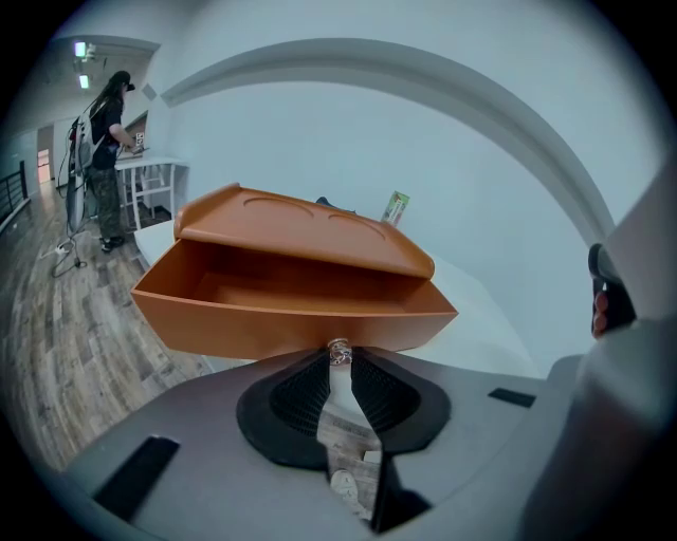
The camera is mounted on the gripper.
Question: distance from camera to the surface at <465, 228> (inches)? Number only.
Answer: 23.8

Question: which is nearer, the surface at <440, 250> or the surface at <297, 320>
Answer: surface at <297, 320>

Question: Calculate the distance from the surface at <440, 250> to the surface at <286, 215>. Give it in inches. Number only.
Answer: 29.9

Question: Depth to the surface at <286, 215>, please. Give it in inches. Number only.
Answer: 5.8

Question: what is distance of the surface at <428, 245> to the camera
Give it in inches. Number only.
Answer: 27.4

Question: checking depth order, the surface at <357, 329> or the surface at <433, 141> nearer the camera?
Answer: surface at <357, 329>

